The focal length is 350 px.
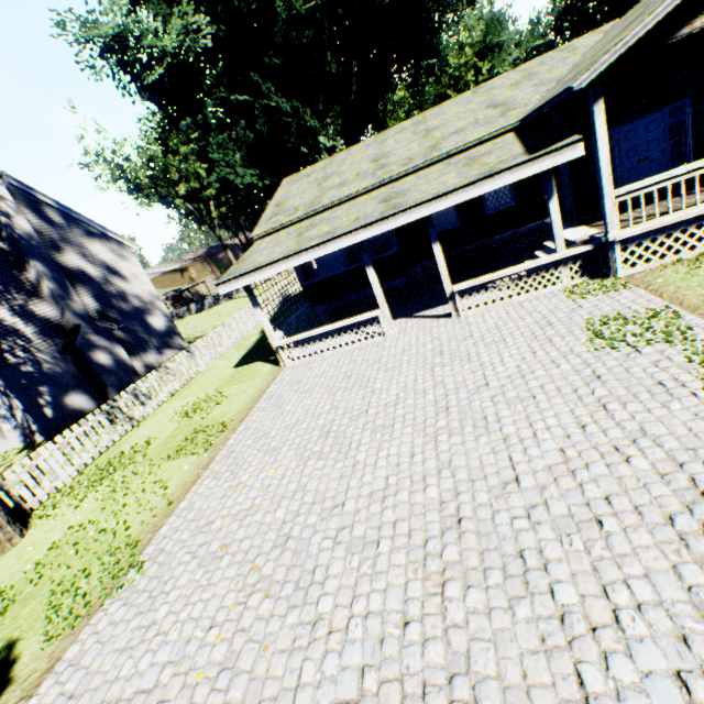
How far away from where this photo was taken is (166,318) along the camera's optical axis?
2355 cm

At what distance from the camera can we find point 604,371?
19.4 ft

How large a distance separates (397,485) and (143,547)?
15.5 feet

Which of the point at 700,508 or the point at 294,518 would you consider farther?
the point at 294,518

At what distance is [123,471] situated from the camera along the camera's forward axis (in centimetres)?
946

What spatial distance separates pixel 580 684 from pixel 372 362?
7.61 meters

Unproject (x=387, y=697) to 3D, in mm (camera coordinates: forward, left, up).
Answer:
(3088, -314, -3035)

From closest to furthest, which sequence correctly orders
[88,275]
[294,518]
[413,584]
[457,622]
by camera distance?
1. [457,622]
2. [413,584]
3. [294,518]
4. [88,275]

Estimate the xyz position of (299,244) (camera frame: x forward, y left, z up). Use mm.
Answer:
(10516, 1561, 3204)

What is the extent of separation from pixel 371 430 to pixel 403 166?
32.2 feet

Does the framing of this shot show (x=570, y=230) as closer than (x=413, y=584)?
No

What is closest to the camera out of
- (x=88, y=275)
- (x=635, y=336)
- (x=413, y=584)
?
(x=413, y=584)

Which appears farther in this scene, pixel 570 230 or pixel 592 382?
pixel 570 230

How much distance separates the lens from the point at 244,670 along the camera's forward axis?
12.3 feet

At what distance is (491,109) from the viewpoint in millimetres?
12766

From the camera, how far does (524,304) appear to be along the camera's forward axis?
9.61 metres

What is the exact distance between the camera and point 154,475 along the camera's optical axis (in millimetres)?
8531

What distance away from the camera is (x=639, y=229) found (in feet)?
27.2

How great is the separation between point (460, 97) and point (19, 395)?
23.2 m

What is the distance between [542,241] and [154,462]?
16086 mm

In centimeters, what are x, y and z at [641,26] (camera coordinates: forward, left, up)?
(659, -542, 608)

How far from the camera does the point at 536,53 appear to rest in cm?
5722

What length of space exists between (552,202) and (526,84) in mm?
7693
